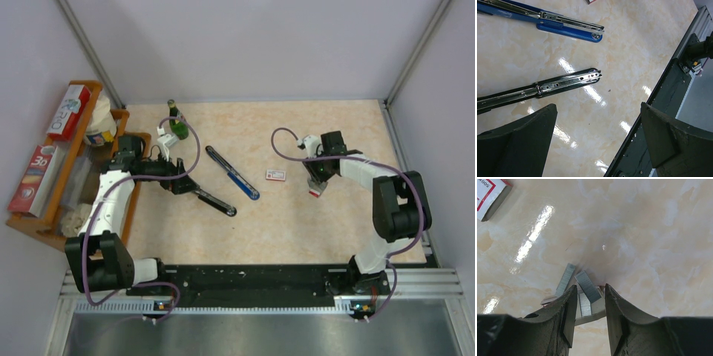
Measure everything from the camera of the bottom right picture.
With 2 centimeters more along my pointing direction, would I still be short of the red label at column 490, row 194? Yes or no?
Yes

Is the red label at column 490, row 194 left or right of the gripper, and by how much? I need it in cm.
7.9 centimeters left

